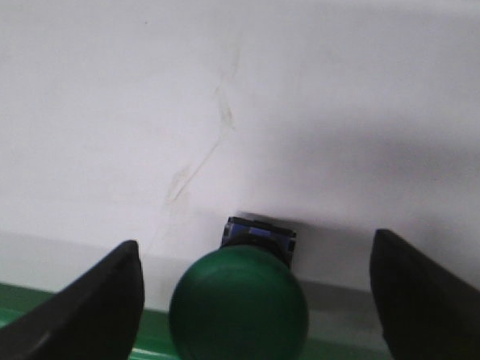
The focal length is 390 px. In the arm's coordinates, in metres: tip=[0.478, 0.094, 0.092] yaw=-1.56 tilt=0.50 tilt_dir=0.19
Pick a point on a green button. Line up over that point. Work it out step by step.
Green button: pixel (240, 305)
Spot straight below the gripper: (260, 265)
Offset right in the picture ≈ -0.003 m
Offset up in the picture ≈ -0.007 m
Picture right, in the arm's axes = (cos(yaw), sin(yaw)) = (cos(-1.56), sin(-1.56)) = (0.011, -1.000)
Picture up, in the arm's axes = (-sin(yaw), cos(yaw)) = (1.000, 0.011)
Move = offset right · picture right + offset up · picture up = -0.003 · (0.011, -1.000) + (-0.007) · (1.000, 0.011) = (-0.007, 0.003) m
New position = tip + move = (0.478, 0.094) + (-0.007, 0.003) = (0.471, 0.097) m
Length of the move = √((-0.007)² + 0.003²) = 0.008 m
Lined up to begin with (within 0.02 m)? 0.008 < 0.02, so yes
